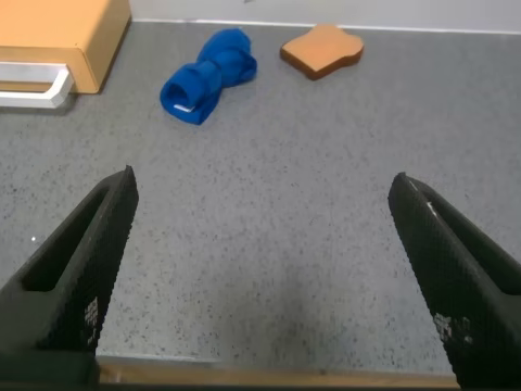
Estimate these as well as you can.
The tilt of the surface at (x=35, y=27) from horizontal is 1 deg.
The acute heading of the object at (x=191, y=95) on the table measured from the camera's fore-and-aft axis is 30 deg.
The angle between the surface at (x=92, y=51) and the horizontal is 90 deg.
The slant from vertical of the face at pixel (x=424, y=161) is 90 deg.
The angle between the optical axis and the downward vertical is 35 deg.
